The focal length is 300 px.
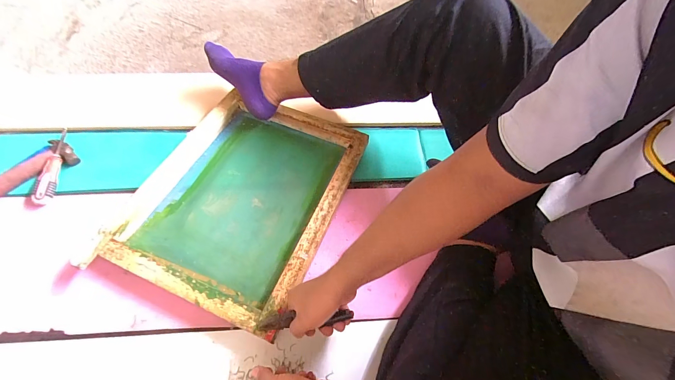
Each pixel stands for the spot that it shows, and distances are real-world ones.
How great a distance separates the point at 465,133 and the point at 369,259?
12.49 inches

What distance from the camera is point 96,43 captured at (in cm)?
85.1

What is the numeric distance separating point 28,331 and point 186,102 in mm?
554

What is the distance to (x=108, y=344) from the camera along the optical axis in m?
0.487

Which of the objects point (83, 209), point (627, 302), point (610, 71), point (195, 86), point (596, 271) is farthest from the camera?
point (195, 86)

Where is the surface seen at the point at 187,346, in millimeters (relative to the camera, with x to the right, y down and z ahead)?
(-244, 254, 493)

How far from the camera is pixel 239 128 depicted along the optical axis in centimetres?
71.3

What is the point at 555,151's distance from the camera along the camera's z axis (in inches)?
10.57

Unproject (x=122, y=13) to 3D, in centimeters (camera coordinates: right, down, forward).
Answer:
(-66.3, -54.2, 93.1)

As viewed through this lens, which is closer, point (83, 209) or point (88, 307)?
point (88, 307)

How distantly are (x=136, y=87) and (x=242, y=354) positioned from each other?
73.2 cm

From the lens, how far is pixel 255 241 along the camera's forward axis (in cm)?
58.7

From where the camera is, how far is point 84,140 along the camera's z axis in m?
0.663

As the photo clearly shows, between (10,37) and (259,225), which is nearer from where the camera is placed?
(259,225)

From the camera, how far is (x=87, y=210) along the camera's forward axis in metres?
0.596

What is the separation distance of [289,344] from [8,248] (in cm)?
53.8

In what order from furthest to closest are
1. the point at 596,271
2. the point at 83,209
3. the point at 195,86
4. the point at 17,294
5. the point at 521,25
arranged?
the point at 195,86 → the point at 83,209 → the point at 17,294 → the point at 521,25 → the point at 596,271

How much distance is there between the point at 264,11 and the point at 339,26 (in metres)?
0.249

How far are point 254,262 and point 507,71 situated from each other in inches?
21.51

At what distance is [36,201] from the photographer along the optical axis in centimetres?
57.8

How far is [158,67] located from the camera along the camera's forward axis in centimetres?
83.5

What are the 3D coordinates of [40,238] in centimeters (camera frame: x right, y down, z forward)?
(-55.0, 8.9, 56.0)

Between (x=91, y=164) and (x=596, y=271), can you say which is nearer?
(x=596, y=271)
